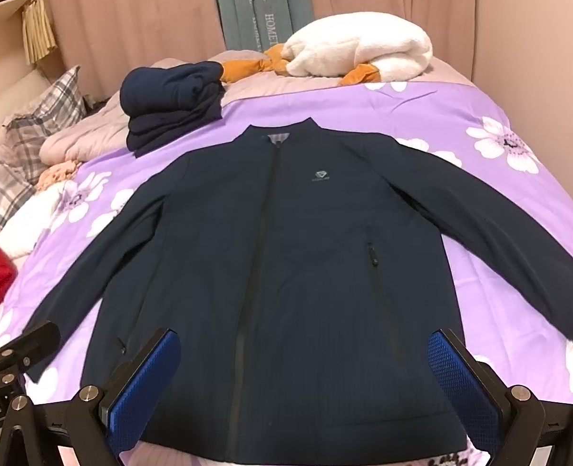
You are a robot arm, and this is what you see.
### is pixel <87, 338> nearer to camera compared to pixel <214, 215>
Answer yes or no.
yes

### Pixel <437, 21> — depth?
roughly 106.8 centimetres

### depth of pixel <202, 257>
roughly 42.7 centimetres

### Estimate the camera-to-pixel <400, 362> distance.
roughly 26.7 centimetres

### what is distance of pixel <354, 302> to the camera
roughly 32.8 centimetres

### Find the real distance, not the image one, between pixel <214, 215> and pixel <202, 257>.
roughly 9.5 centimetres

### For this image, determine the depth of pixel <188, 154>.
roughly 65.9 centimetres

